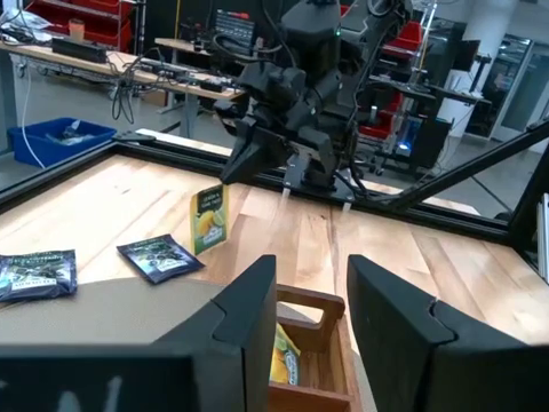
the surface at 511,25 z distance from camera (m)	4.121
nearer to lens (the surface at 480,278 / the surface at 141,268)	surface at 141,268
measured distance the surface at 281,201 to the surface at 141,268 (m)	0.289
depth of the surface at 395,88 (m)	3.458
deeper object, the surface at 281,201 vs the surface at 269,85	surface at 281,201
